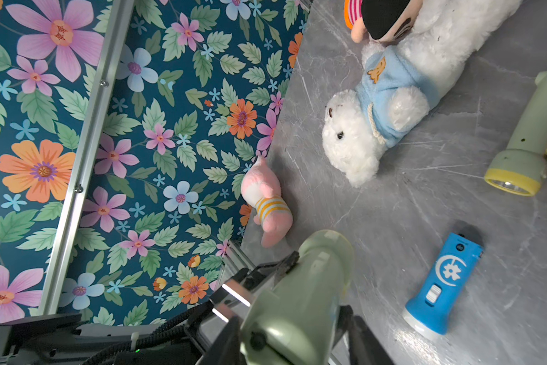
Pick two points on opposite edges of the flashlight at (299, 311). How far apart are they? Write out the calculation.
Real size ≈ 3.9 cm
Edges: (254, 299), (337, 322)
Size in pixels = √((337 − 254)² + (322 − 299)²) = 86 px
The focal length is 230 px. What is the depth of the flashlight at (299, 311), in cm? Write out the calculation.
Distance = focal length × real size / size in pixels = 230 × 3.9 / 86 = 10.4 cm
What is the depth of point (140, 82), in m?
0.501
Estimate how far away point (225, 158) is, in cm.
65.8
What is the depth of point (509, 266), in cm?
25.3
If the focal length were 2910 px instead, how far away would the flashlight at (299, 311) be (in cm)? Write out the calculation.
Distance = focal length × real size / size in pixels = 2910 × 3.9 / 86 = 132.0 cm
